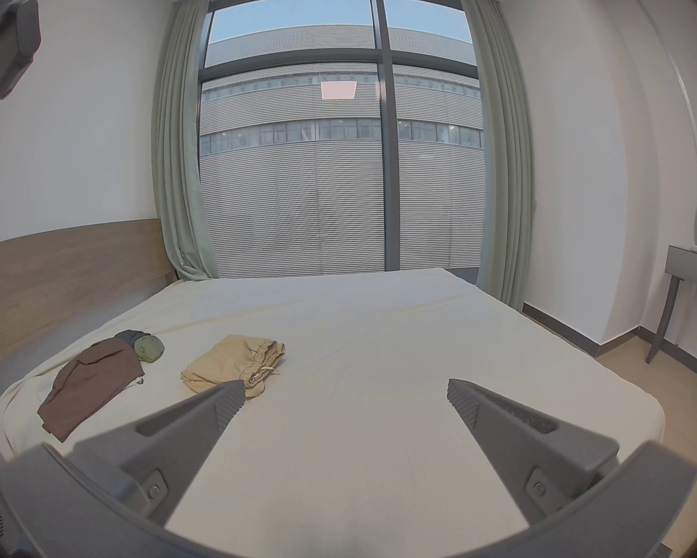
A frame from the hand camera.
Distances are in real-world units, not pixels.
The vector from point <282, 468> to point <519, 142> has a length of 2.06 m.
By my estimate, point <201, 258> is 1.34 m from the camera.
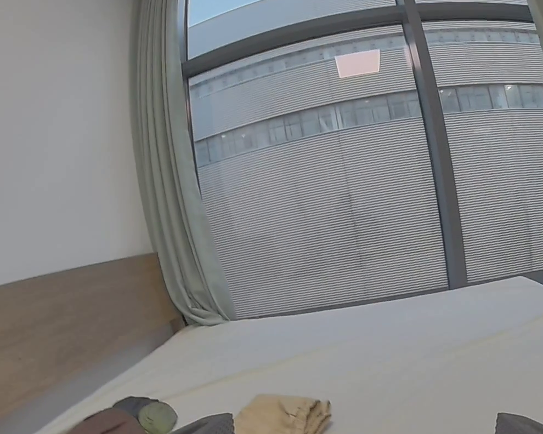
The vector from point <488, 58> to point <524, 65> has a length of 0.23 m.
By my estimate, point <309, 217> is 1.61 m from the camera.
